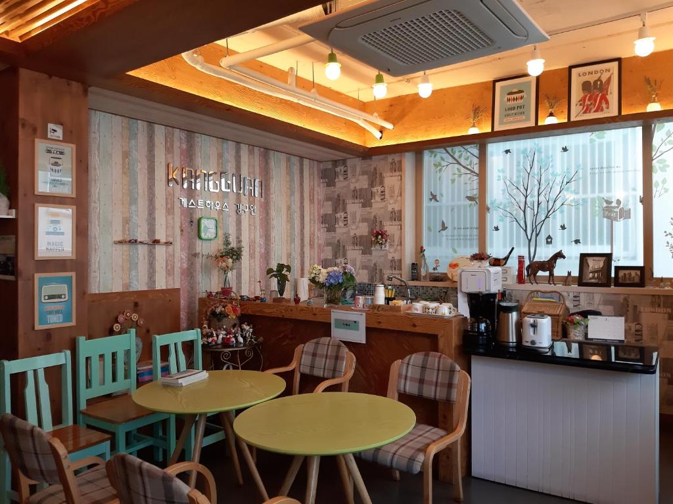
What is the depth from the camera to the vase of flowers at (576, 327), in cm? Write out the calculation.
Edges: (576, 314), (576, 340)
Actual size parallel to the image plane ≈ 19.5 cm
Size in the image = 340 - 314 = 26 px
Focal length ≈ 520 px
Depth = focal length · actual size / size in the image = 520 · 19.5 / 26 = 390.0 cm
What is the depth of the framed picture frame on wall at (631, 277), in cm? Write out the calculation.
Edges: (613, 276), (644, 276)
Actual size parallel to the image plane ≈ 30.4 cm
Size in the image = 644 - 613 = 31 px
Depth = focal length · actual size / size in the image = 520 · 30.4 / 31 = 509.9 cm
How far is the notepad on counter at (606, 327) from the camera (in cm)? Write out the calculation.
Edges: (587, 327), (625, 329)
Actual size parallel to the image plane ≈ 27.2 cm
Size in the image = √((625 - 587)² + (329 - 327)²) = 38 px
Depth = focal length · actual size / size in the image = 520 · 27.2 / 38 = 372.2 cm
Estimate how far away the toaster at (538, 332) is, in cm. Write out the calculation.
Edges: (537, 314), (537, 349)
Actual size parallel to the image plane ≈ 23.8 cm
Size in the image = 349 - 314 = 35 px
Depth = focal length · actual size / size in the image = 520 · 23.8 / 35 = 353.6 cm
